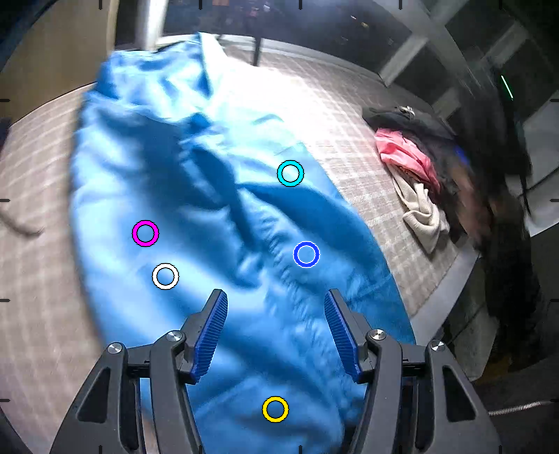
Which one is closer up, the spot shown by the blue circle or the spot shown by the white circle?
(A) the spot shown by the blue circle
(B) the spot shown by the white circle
(B) the spot shown by the white circle

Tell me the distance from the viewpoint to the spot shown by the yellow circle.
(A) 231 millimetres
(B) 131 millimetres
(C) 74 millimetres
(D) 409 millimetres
(B) 131 millimetres

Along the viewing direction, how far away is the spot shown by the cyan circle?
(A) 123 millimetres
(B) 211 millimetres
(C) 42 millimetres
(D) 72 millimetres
(B) 211 millimetres

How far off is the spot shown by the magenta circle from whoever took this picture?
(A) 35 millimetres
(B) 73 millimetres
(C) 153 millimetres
(C) 153 millimetres

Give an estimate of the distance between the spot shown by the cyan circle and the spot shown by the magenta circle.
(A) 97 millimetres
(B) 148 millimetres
(B) 148 millimetres

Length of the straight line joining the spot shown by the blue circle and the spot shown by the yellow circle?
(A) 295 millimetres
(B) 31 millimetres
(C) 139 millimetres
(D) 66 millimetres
(C) 139 millimetres

